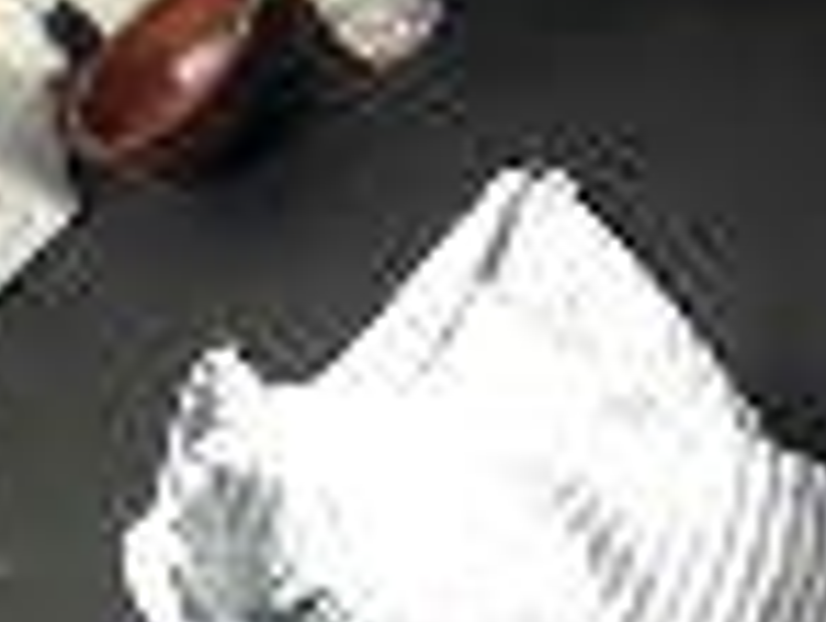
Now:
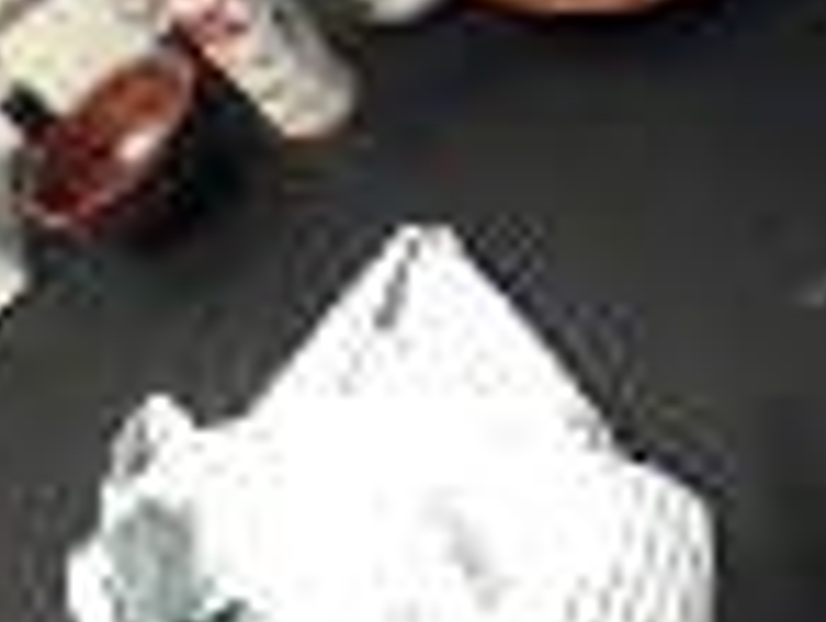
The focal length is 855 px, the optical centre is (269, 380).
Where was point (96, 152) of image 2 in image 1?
[149, 76]
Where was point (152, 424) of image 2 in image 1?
[219, 382]
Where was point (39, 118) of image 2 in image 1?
[85, 38]
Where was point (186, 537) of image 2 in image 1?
[260, 515]
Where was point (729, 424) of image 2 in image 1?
out of view
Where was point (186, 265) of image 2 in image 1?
[250, 197]
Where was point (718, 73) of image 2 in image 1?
out of view
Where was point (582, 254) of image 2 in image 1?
[711, 199]
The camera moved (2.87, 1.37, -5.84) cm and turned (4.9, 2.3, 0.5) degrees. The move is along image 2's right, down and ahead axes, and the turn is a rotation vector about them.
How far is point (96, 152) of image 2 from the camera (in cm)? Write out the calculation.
Match in image 1: (149, 76)
Lens distortion: too large to triangulate
Depth by eye ≈ 78.2 cm
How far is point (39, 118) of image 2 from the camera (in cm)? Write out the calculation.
Match in image 1: (85, 38)
Lens distortion: too large to triangulate
Depth by eye ≈ 78.4 cm
